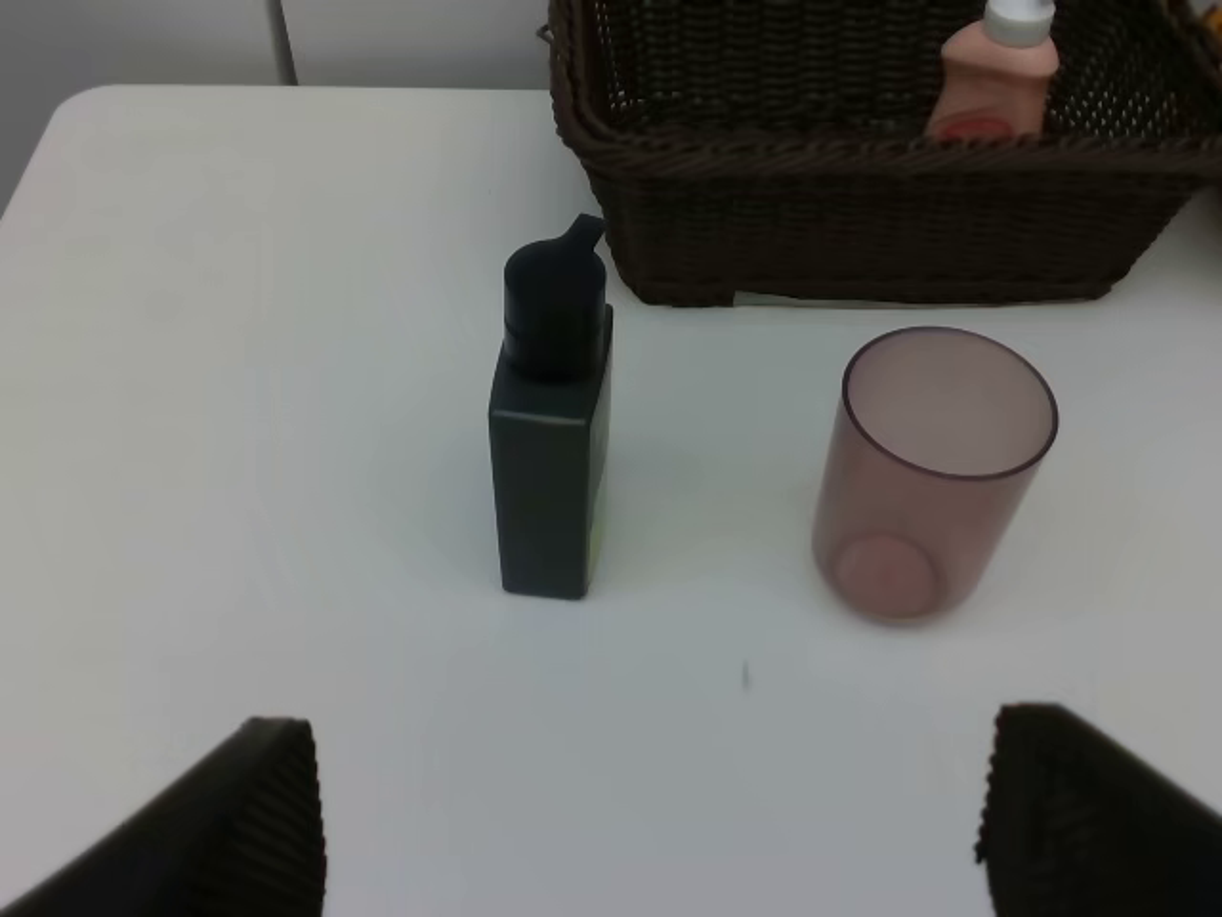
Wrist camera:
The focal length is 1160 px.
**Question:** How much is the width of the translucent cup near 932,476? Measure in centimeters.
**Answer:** 6.6 cm.

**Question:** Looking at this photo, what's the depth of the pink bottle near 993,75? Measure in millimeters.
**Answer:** 505 mm.

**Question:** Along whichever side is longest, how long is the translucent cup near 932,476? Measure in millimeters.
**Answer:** 110 mm.

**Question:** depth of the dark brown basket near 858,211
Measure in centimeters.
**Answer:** 49.3 cm.

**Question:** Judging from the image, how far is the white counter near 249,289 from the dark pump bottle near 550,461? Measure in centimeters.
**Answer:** 24.6 cm.

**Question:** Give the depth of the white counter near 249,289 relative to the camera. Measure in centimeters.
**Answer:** 55.3 cm.

